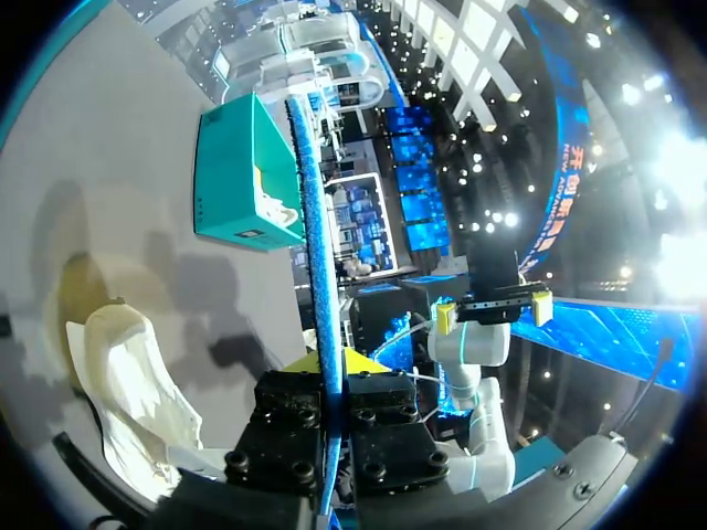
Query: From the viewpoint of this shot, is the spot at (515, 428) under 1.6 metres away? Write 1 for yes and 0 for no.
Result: 0
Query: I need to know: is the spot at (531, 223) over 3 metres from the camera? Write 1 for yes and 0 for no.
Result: 1
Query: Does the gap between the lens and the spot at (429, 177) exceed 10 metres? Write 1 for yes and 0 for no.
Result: 0
